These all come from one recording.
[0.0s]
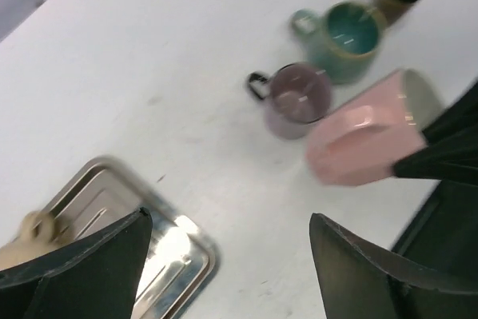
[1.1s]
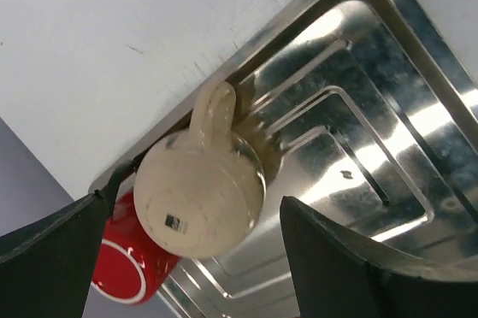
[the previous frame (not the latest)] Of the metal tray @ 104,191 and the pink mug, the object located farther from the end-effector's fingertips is the metal tray.
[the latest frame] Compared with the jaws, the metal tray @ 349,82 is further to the right in the image.
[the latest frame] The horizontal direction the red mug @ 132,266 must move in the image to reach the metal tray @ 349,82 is right.
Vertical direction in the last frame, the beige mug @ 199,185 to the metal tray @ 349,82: up.
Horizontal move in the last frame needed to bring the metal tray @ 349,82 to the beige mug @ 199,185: left.
